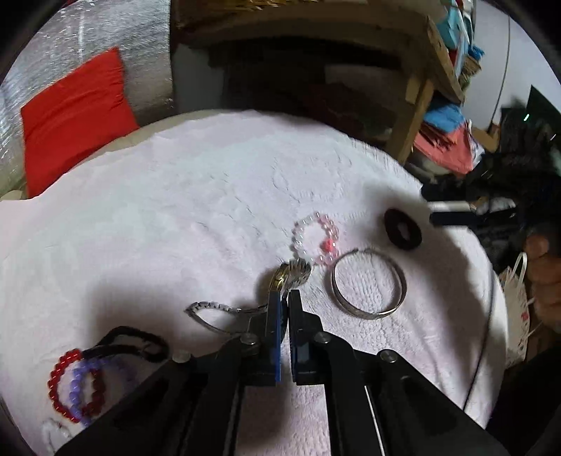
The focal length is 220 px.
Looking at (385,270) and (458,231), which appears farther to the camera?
(458,231)

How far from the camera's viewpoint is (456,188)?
120 millimetres

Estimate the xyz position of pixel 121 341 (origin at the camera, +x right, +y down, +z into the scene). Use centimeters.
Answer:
(-11.0, 7.0, 10.8)

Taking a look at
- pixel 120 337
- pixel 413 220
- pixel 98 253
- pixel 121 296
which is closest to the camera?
pixel 120 337

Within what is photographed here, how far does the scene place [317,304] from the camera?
0.147 metres

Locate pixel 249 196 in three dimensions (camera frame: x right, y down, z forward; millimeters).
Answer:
(-30, -44, 211)

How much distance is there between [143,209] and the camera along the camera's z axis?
0.189m

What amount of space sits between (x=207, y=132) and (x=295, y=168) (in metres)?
0.178

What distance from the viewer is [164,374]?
0.181 feet

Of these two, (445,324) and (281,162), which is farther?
(281,162)

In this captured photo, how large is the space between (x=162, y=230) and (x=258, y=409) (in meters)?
0.163

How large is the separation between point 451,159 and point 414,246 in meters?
0.935

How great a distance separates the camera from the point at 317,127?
1.177 ft

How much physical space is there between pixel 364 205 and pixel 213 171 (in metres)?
0.176

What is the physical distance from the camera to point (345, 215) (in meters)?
0.205

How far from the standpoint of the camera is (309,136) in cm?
31.9

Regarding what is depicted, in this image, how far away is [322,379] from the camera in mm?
67
